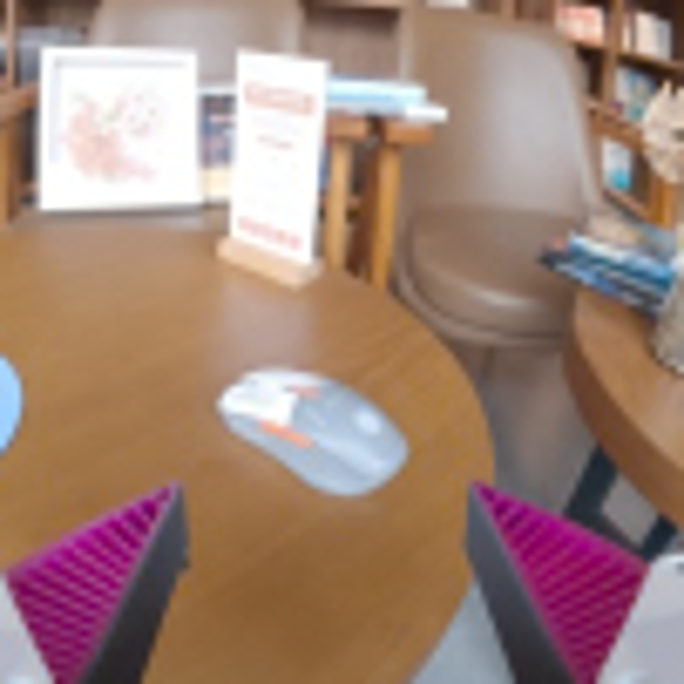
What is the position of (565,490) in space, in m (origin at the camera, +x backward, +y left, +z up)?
(-1.177, -0.473, -0.327)

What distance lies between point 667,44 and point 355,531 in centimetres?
295.1

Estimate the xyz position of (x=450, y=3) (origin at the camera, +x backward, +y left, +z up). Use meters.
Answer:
(-1.850, -0.398, 1.198)

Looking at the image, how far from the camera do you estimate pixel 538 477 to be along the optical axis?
1.212m

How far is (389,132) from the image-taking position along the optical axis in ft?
2.677

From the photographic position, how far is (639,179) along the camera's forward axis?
279.6 cm

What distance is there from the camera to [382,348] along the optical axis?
1.636ft

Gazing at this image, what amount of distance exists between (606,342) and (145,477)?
43.6 cm

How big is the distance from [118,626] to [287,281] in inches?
19.52

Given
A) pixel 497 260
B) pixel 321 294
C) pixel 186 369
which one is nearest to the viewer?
pixel 186 369

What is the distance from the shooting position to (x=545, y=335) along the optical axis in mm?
835

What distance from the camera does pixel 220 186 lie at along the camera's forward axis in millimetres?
1012

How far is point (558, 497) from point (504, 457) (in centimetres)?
16.2

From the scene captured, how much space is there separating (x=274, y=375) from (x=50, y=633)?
1.034 feet

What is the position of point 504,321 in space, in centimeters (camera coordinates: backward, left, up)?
(-83.7, -23.5, 2.6)

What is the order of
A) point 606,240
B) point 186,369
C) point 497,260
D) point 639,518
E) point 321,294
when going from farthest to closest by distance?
point 639,518
point 497,260
point 606,240
point 321,294
point 186,369

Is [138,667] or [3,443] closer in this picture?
[138,667]

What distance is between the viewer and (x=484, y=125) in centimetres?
114.3

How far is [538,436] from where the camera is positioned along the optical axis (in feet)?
4.384

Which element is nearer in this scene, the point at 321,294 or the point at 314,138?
the point at 314,138

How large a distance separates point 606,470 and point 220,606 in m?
0.712

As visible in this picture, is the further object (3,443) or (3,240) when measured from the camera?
(3,240)

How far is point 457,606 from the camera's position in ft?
0.959
